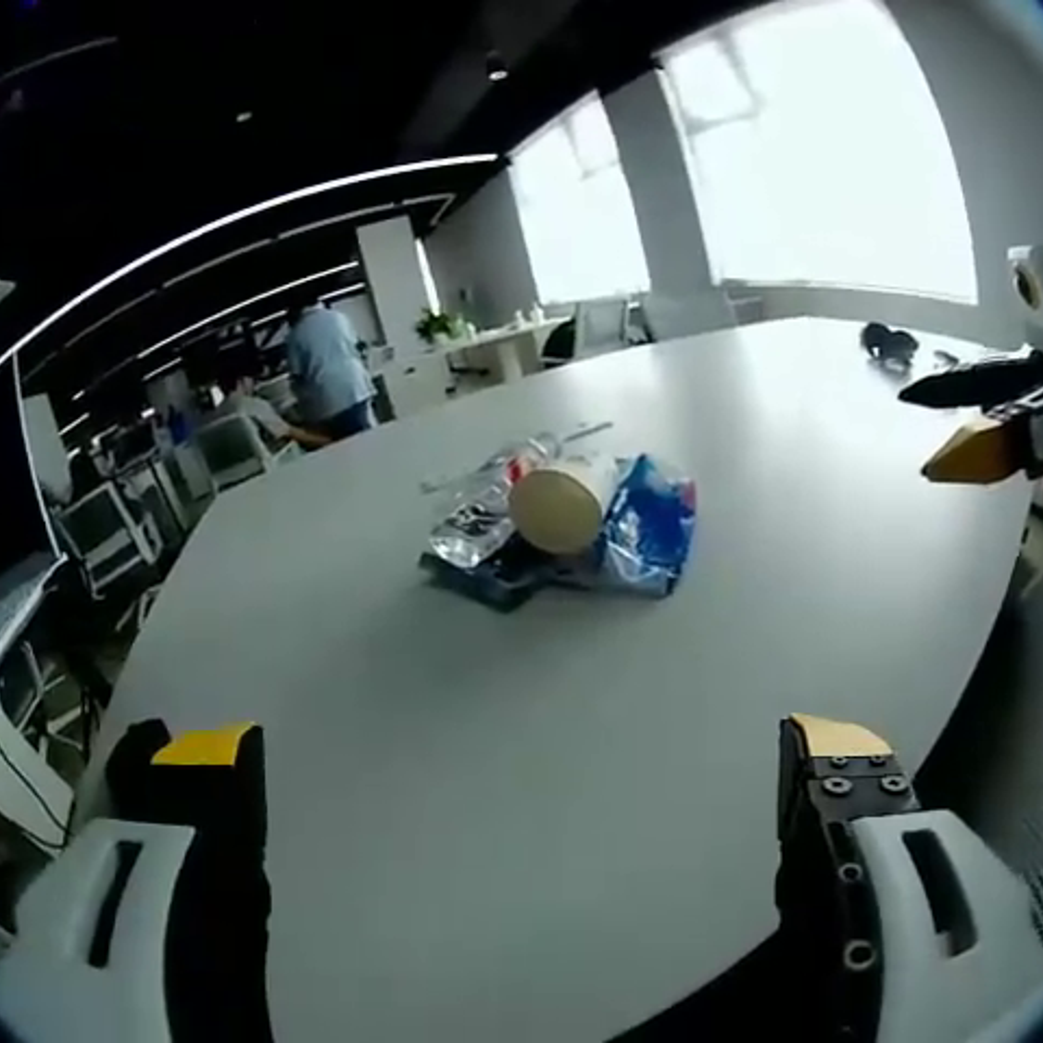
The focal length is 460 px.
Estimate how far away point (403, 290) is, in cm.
496.4
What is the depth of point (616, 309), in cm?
242.7
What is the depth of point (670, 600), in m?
0.301
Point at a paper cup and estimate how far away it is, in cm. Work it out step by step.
Location: (561, 500)
Endpoints: (509, 505), (609, 505)
Apparent size = 609 - 509 = 100 px
Actual size ≈ 7.5 cm
Depth = focal length × actual size / apparent size = 460 × 7.5 / 100 = 34.5 cm
